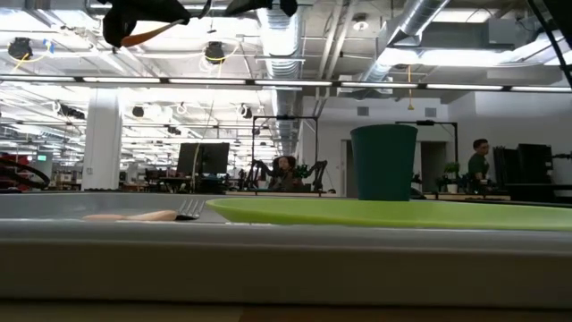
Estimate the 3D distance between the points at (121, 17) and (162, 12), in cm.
7.6
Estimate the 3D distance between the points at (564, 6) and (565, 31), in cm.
3.2
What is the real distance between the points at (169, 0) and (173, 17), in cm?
2.0
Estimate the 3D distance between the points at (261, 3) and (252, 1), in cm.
1.3
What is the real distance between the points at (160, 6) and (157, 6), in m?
0.003
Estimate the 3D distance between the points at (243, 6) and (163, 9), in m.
0.12
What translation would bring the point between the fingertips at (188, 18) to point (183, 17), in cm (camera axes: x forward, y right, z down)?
-0.8, -0.3, 0.3
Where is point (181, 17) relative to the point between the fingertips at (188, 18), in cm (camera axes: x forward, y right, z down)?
-0.8, -0.6, 0.3
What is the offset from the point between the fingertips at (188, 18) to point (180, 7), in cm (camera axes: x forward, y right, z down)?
-1.0, -0.6, -1.0
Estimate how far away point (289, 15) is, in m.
0.45
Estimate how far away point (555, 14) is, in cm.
38.4
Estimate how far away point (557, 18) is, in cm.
38.4
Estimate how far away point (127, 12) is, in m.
0.37
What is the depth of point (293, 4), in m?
0.44
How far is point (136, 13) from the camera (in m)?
0.38
